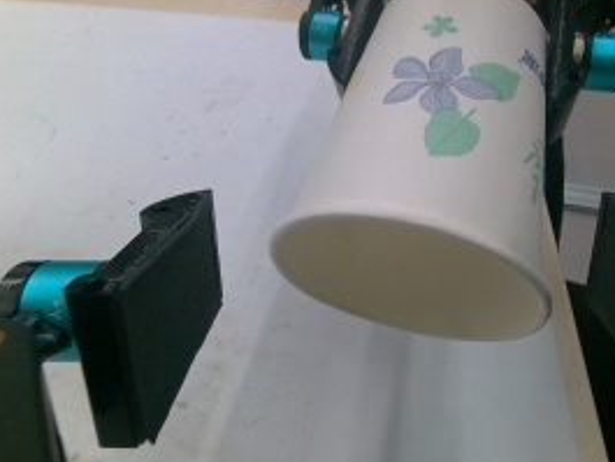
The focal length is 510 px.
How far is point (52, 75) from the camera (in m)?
0.383
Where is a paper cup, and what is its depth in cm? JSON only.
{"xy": [409, 240], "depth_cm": 10.1}
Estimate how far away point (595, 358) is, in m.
0.327
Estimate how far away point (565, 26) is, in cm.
14.0
